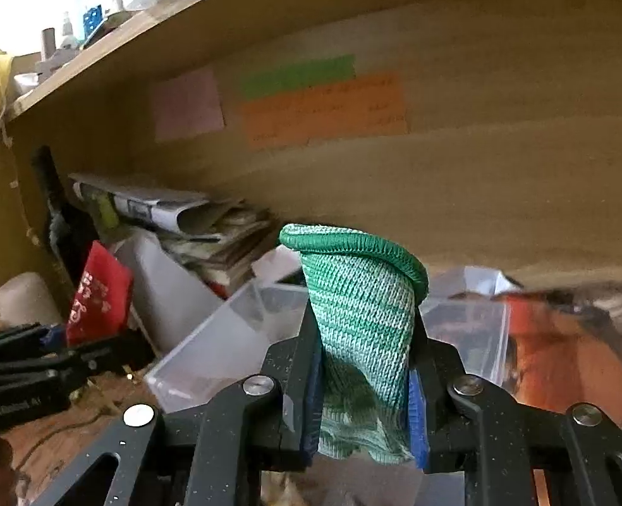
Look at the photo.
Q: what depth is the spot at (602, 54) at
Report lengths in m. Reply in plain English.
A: The spot at (602, 54) sits 0.240 meters from the camera.
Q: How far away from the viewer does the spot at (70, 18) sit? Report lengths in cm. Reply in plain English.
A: The camera is separated from the spot at (70, 18) by 35.7 centimeters.
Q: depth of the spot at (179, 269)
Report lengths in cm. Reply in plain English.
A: Relative to the camera, the spot at (179, 269) sits at a depth of 43.6 centimeters.
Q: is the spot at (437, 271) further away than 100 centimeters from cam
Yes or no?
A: No
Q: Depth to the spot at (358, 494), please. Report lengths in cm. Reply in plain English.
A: The camera sees the spot at (358, 494) at a depth of 23.4 centimeters.
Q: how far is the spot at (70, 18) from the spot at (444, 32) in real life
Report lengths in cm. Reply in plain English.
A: The straight-line distance between the spot at (444, 32) and the spot at (70, 18) is 44.8 centimeters.
